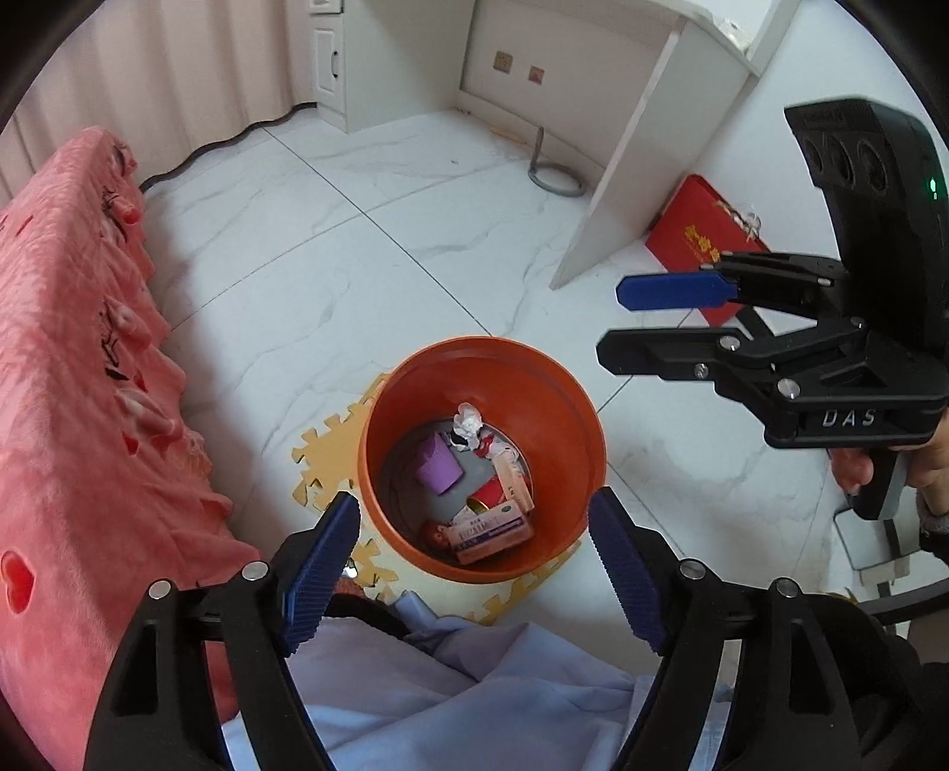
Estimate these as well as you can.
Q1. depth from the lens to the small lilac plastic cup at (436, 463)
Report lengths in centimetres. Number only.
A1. 54.1

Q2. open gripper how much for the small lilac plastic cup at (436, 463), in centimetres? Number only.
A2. 6.6

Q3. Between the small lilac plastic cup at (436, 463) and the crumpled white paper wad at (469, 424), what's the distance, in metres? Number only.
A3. 0.077

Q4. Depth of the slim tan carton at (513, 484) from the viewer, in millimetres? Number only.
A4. 503

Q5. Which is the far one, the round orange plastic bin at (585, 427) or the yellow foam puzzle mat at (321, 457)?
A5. yellow foam puzzle mat

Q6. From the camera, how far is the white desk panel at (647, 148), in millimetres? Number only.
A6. 504

